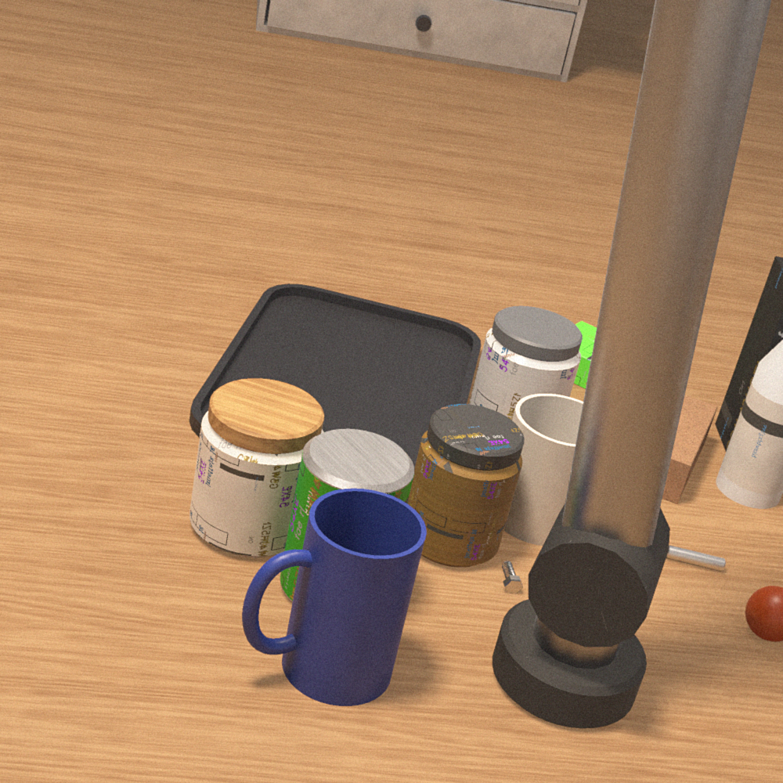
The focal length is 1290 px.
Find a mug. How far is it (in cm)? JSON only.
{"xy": [344, 596], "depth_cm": 75.5}
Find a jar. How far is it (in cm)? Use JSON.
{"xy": [466, 483], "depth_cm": 90.1}
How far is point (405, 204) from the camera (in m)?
1.570
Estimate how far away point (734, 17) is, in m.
0.631
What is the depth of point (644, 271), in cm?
69.5
